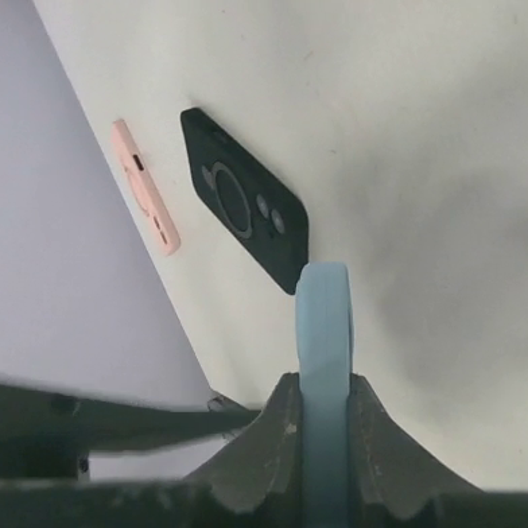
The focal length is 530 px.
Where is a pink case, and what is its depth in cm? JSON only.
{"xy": [140, 181], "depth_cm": 56.8}
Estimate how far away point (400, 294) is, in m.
0.256
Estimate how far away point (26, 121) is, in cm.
75.5
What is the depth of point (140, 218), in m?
0.701
